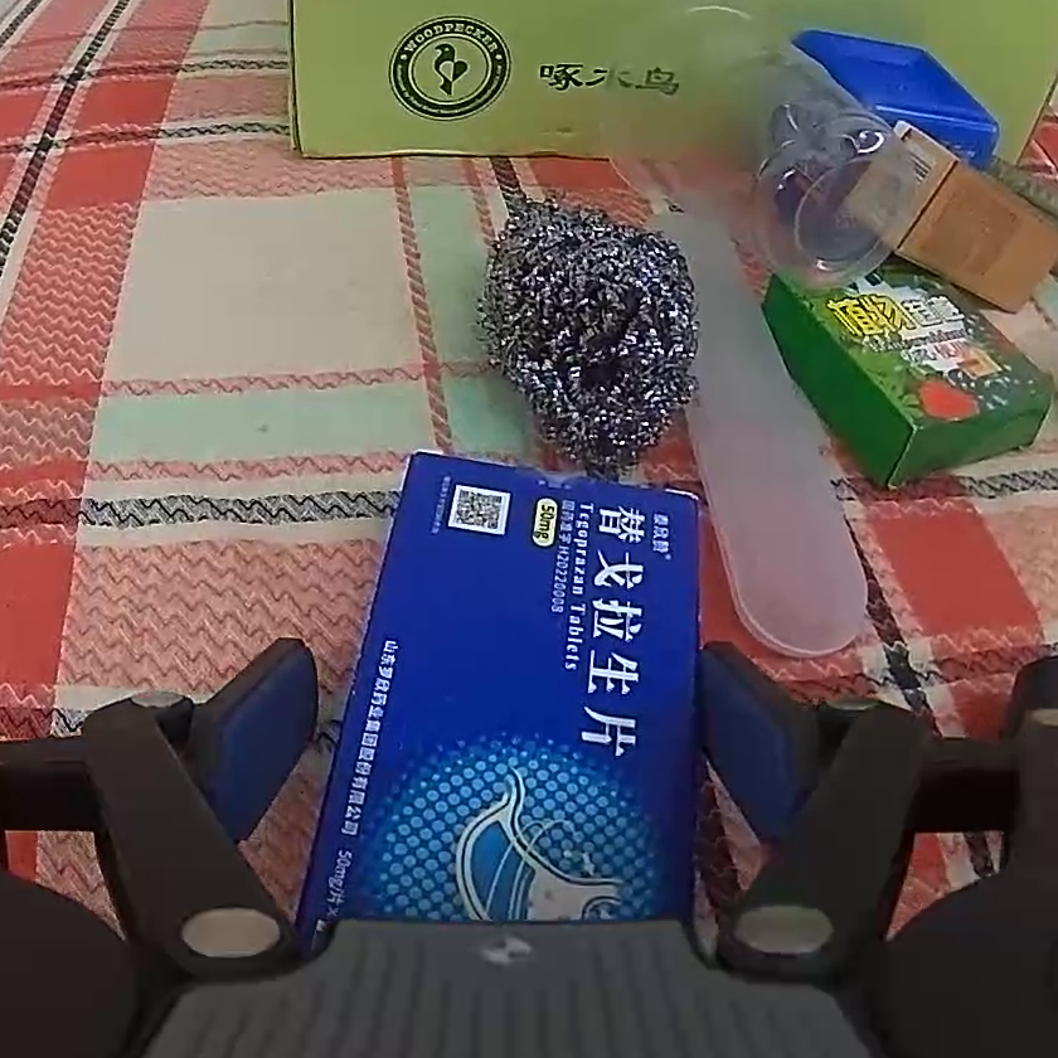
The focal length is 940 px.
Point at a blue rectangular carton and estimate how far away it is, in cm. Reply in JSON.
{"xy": [514, 770], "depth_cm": 12.8}
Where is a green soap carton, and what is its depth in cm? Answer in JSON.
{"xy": [906, 372], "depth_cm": 21.0}
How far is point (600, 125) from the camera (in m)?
0.292
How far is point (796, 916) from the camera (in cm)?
6.1
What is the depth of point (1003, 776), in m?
0.086
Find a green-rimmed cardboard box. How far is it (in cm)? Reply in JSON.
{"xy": [451, 25], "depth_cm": 25.6}
